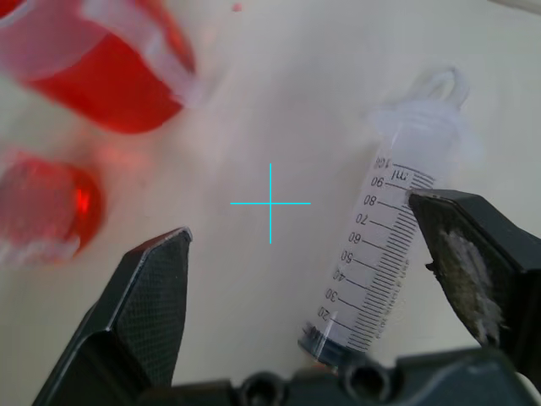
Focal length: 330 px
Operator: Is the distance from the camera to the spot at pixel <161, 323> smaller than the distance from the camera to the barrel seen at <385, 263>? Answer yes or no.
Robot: Yes.
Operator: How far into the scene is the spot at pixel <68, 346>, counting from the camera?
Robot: Roughly 5.7 centimeters.
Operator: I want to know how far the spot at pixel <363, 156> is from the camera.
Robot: Roughly 16.4 centimeters.
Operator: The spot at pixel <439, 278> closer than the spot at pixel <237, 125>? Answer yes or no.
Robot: Yes.
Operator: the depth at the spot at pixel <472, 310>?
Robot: Roughly 7.1 centimeters.
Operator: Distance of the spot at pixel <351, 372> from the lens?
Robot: Roughly 5.5 centimeters.
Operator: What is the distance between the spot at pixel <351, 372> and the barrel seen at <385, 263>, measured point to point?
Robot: Roughly 8.9 centimeters.
